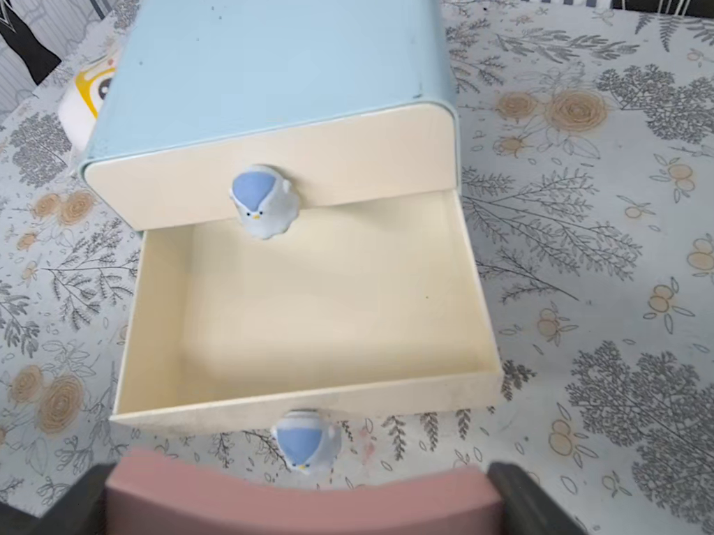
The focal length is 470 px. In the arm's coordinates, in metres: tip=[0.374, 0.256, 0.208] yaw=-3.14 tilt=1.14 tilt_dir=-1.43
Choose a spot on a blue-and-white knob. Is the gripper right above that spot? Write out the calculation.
Blue-and-white knob: pixel (262, 201)
Where the gripper would land: (307, 490)
Gap right in the picture ≈ -0.033 m
Gap up in the picture ≈ 0.111 m
Picture right, in the arm's axes = (cos(yaw), sin(yaw)) = (cos(-3.14), sin(-3.14)) = (-1.000, -0.002)
Picture up, in the arm's axes = (-sin(yaw), cos(yaw)) = (0.002, -1.000)
Move = gap right × picture right + gap up × picture up = -0.033 × (-1.000, -0.002) + 0.111 × (0.002, -1.000) = (0.033, -0.111) m
Target = tip + move = (0.374, 0.256) + (0.033, -0.111) = (0.407, 0.145) m
Distance to move = √(0.033² + (-0.111)²) = 0.116 m
Lined up (within 0.02 m)? 0.116 ≥ 0.02, so no
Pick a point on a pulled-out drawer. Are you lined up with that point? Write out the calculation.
Pulled-out drawer: pixel (309, 311)
Where the gripper would land: (307, 490)
Gap right in the picture ≈ -0.033 m
Gap up in the picture ≈ 0.102 m
Picture right, in the arm's axes = (cos(yaw), sin(yaw)) = (cos(-3.14), sin(-3.14)) = (-1.000, -0.002)
Picture up, in the arm's axes = (-sin(yaw), cos(yaw)) = (0.002, -1.000)
Move = gap right × picture right + gap up × picture up = -0.033 × (-1.000, -0.002) + 0.102 × (0.002, -1.000) = (0.033, -0.102) m
Target = tip + move = (0.374, 0.256) + (0.033, -0.102) = (0.407, 0.154) m
Distance to move = √(0.033² + (-0.102)²) = 0.107 m
Lined up (within 0.02 m)? 0.107 ≥ 0.02, so no
